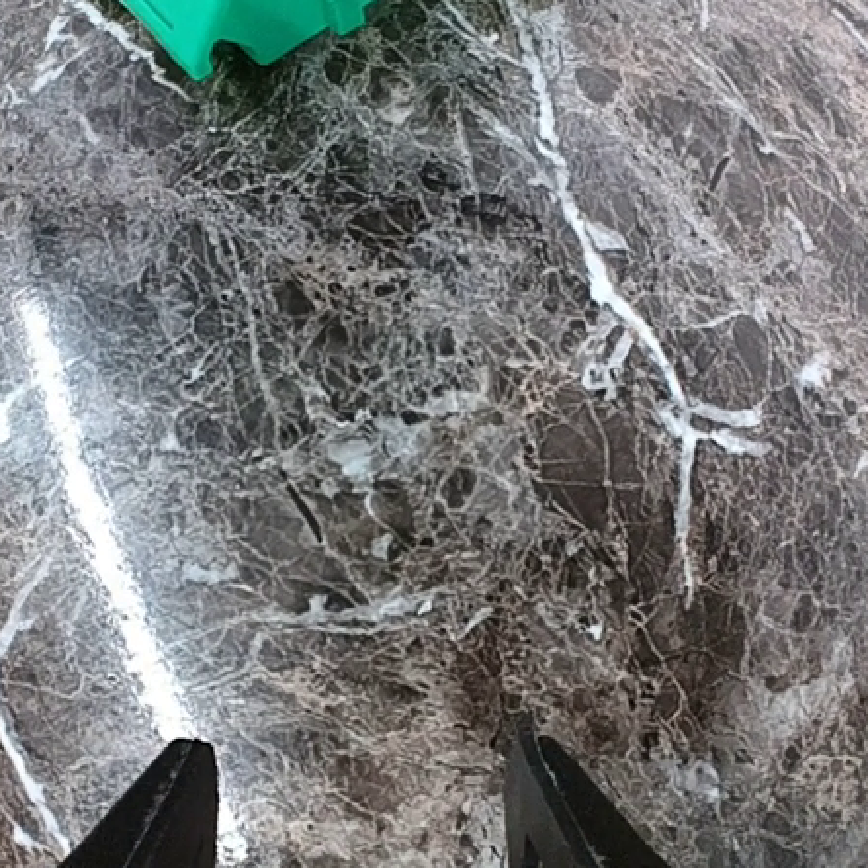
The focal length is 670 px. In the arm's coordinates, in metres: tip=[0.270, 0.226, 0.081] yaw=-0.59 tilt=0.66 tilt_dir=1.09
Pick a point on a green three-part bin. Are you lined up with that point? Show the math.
Green three-part bin: at (266, 8)
Where the gripper would land if it went straight down: (386, 693)
Gap right in the picture ≈ -0.032 m
Gap up in the picture ≈ 0.195 m
Picture right, in the arm's axes = (cos(yaw), sin(yaw)) = (cos(-0.59), sin(-0.59)) = (0.831, -0.556)
Picture up, in the arm's axes = (-sin(yaw), cos(yaw)) = (0.556, 0.831)
Move = gap right * picture right + gap up * picture up = -0.032 * (0.831, -0.556) + 0.195 * (0.556, 0.831) = (0.082, 0.180) m
Goal = tip + move = (0.270, 0.226) + (0.082, 0.180) = (0.352, 0.406) m
Distance to move = sqrt(0.082^2 + 0.180^2) = 0.198 m
Lined up (within 0.02 m)? 0.198 >= 0.02, so no
